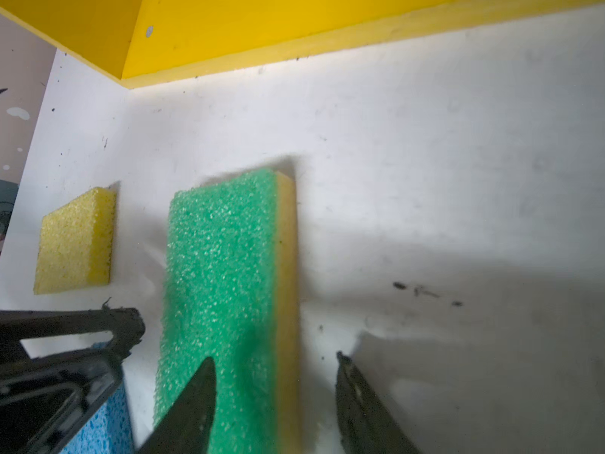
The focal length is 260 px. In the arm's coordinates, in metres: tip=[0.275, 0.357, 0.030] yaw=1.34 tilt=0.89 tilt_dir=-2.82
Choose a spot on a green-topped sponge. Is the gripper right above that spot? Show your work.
Green-topped sponge: at (230, 306)
Where the gripper would land: (273, 368)
Gap right in the image ~ -0.019 m
Gap up in the image ~ 0.020 m
Image right, in the arm's axes = (cos(yaw), sin(yaw)) = (cos(1.34), sin(1.34)) = (0.229, 0.973)
Image up, in the arm's axes = (-sin(yaw), cos(yaw)) = (-0.973, 0.229)
Move = gap right * image right + gap up * image up = -0.019 * (0.229, 0.973) + 0.020 * (-0.973, 0.229) = (-0.024, -0.014) m
Target = tip + move = (0.275, 0.357) + (-0.024, -0.014) = (0.251, 0.343) m
Distance to move = sqrt((-0.024)**2 + (-0.014)**2) = 0.028 m
Lined up (within 0.02 m)? 0.028 >= 0.02, so no
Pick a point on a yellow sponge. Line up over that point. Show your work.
Yellow sponge: at (77, 229)
Where the gripper would land: (273, 368)
Gap right in the image ~ -0.204 m
Gap up in the image ~ 0.076 m
Image right, in the arm's axes = (cos(yaw), sin(yaw)) = (cos(1.34), sin(1.34)) = (0.229, 0.973)
Image up, in the arm's axes = (-sin(yaw), cos(yaw)) = (-0.973, 0.229)
Move = gap right * image right + gap up * image up = -0.204 * (0.229, 0.973) + 0.076 * (-0.973, 0.229) = (-0.121, -0.181) m
Target = tip + move = (0.275, 0.357) + (-0.121, -0.181) = (0.154, 0.176) m
Distance to move = sqrt((-0.121)**2 + (-0.181)**2) = 0.218 m
Lined up to begin with (within 0.02 m)? 0.218 >= 0.02, so no
